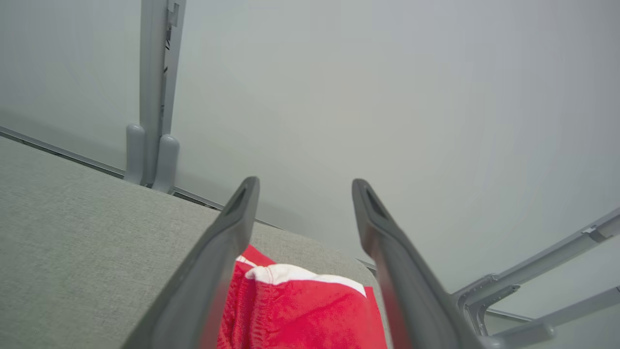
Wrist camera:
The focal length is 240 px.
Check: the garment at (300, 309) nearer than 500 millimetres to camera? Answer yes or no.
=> Yes
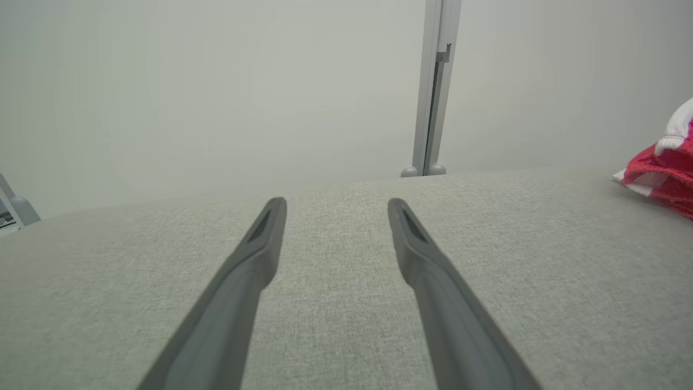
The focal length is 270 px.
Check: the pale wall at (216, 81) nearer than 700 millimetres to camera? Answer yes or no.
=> Yes
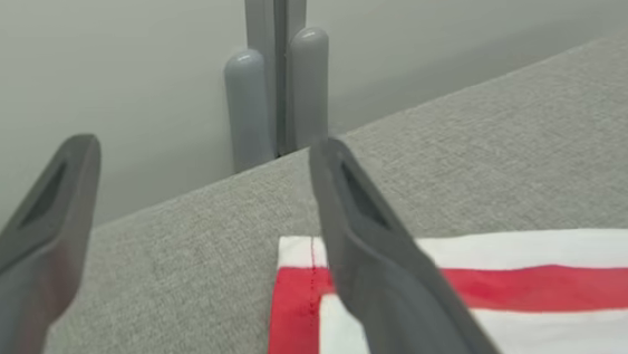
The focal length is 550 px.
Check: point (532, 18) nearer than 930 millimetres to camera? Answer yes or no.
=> Yes
